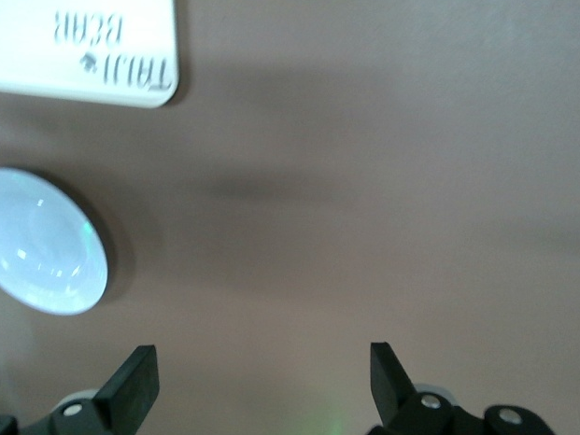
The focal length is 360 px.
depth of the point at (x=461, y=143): 345mm.
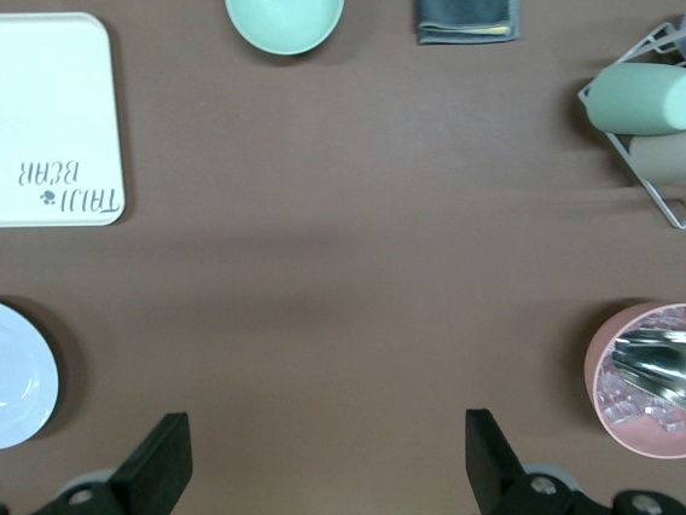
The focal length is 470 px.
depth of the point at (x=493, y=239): 613mm.
